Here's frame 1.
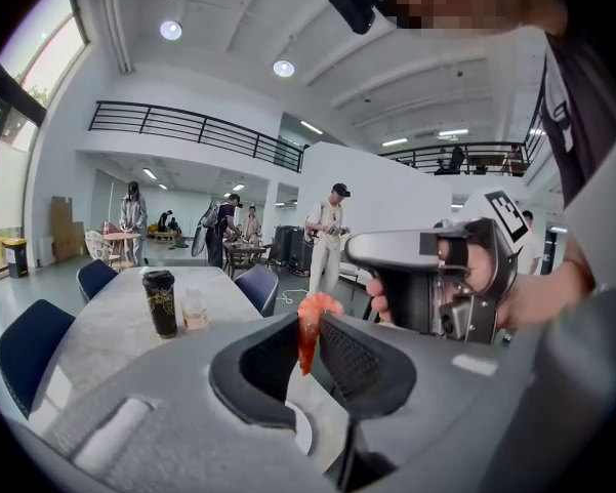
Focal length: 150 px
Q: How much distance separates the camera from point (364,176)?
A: From where the picture was taken, point (364,176) is about 2.8 m away.
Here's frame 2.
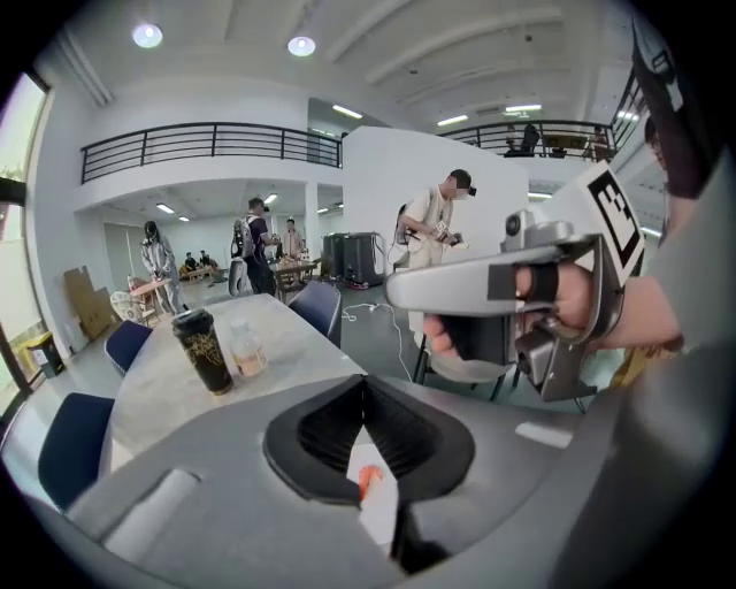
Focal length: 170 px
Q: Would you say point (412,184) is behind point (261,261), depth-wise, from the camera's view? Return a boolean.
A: True
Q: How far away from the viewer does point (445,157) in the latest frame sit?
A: As far as I can tell, point (445,157) in the latest frame is 2.1 m from the camera.
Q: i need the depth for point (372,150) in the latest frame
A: The estimated depth of point (372,150) in the latest frame from the camera is 2.9 m.
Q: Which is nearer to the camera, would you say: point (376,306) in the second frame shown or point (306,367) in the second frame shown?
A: Depth-wise, of point (376,306) in the second frame shown and point (306,367) in the second frame shown, the nearer is point (306,367) in the second frame shown.
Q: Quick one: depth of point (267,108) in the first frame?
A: The depth at point (267,108) in the first frame is 3.5 m.
